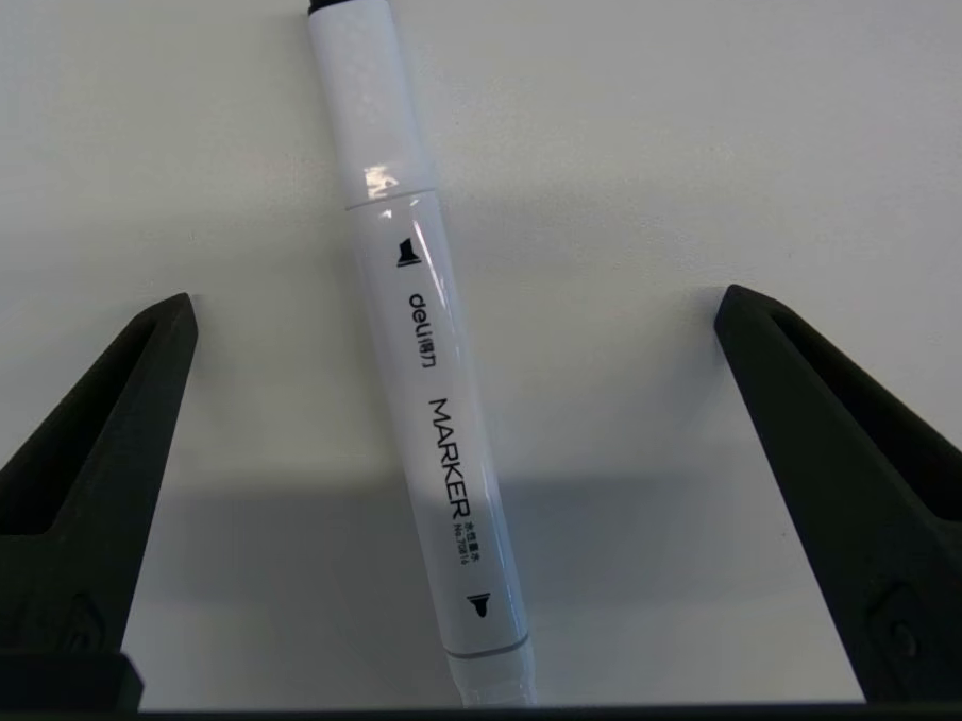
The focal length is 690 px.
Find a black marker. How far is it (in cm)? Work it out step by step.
Position in the image: (416, 361)
Edges: (375, 348), (460, 331)
Size in pixels = √((460 − 375)² + (348 − 331)²) = 87 px
Actual size ≈ 1.5 cm
Distance = focal length × actual size / size in pixels = 690 × 1.5 / 87 = 11.9 cm
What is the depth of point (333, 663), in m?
0.136
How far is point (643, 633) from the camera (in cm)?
13.5
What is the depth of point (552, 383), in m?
0.129
